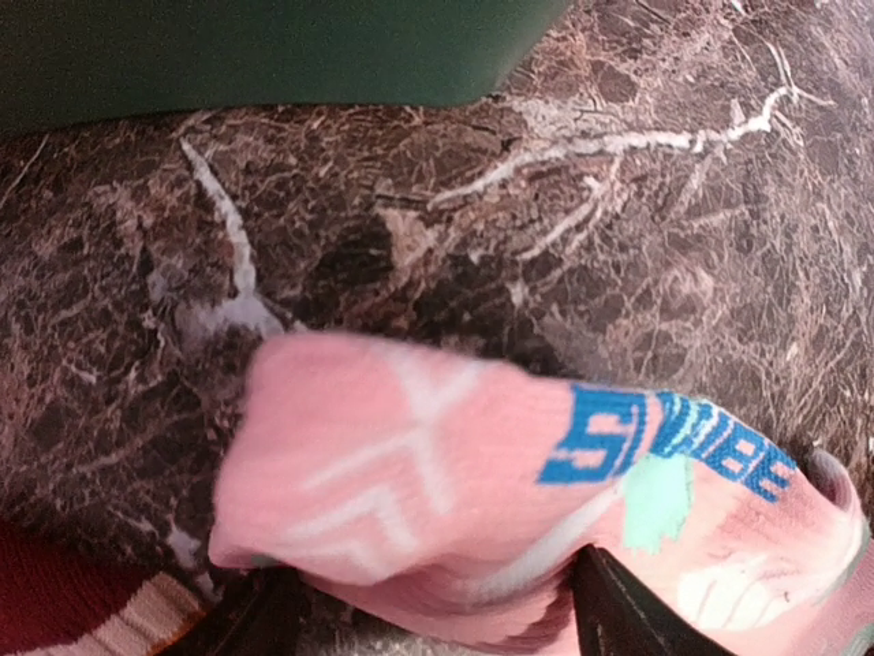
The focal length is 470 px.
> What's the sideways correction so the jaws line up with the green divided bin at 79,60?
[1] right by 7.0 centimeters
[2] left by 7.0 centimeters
2
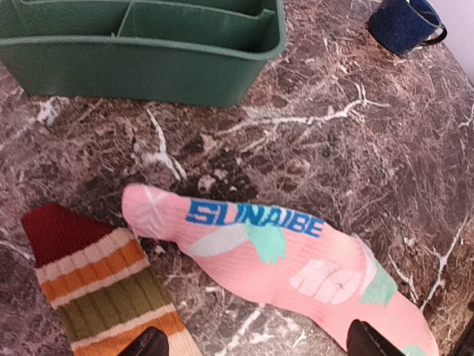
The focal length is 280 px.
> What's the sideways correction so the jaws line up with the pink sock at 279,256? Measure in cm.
right by 1.5 centimeters
